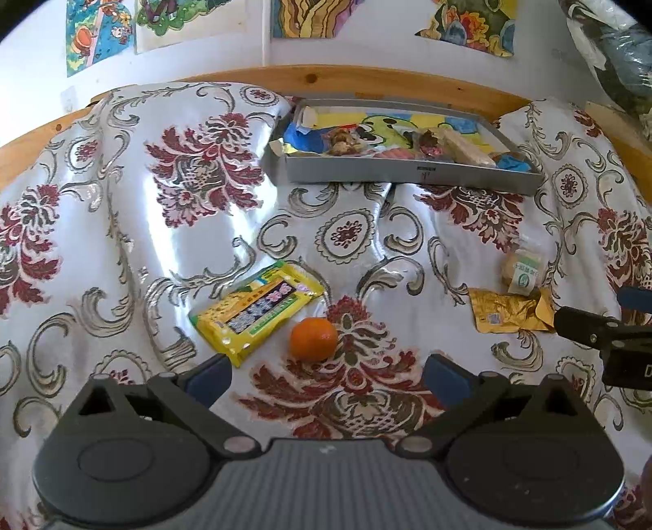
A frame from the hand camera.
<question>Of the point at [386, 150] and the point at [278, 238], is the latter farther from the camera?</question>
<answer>no</answer>
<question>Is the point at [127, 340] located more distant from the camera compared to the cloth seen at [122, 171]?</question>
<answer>no</answer>
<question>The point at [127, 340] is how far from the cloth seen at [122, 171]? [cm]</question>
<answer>18.1 cm</answer>
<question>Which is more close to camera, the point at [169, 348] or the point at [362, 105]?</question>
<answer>the point at [169, 348]</answer>
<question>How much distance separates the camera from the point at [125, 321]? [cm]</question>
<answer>21.8 cm</answer>
